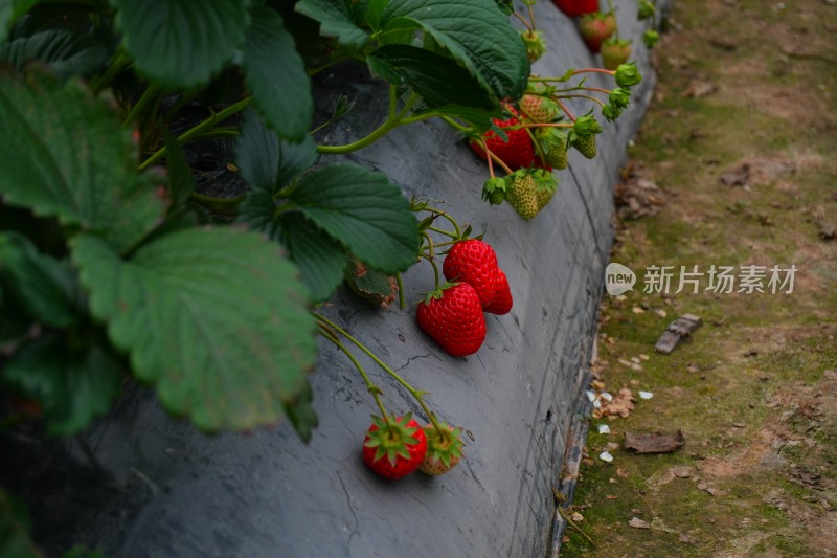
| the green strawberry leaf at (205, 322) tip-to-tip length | 9.8 centimetres |
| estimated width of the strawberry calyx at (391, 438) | 2.5 centimetres |
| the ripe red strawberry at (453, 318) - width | 3.2 centimetres |
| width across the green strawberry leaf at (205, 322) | 6.7 centimetres |
